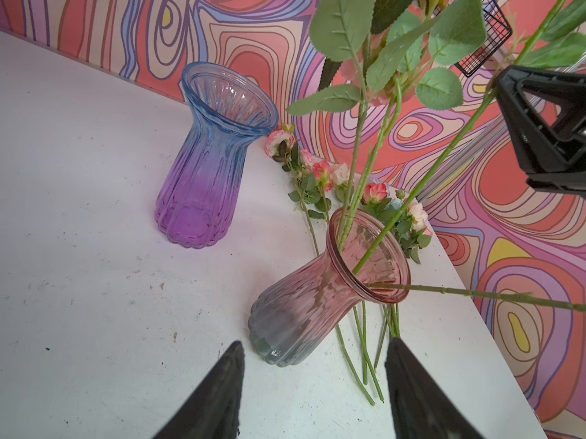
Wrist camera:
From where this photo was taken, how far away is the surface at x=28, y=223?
Around 31.4 centimeters.
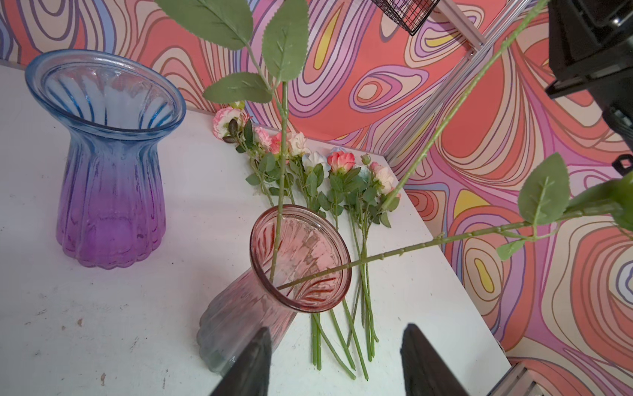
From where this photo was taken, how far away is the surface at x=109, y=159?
Around 23.6 centimeters.
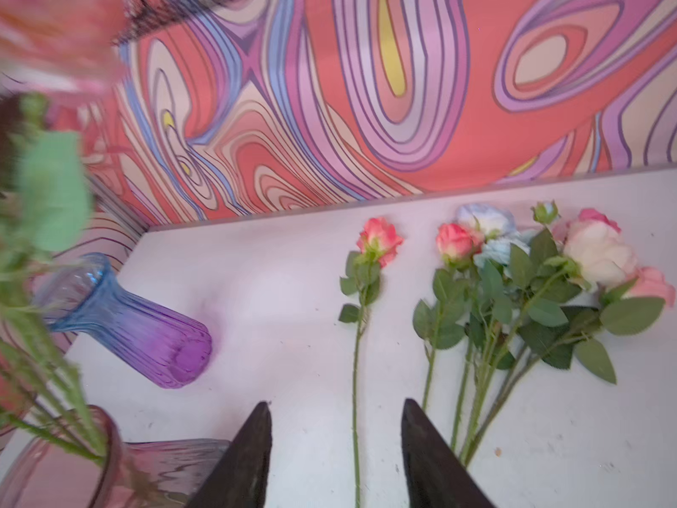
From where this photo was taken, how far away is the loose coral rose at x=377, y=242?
Around 47.5 centimeters.
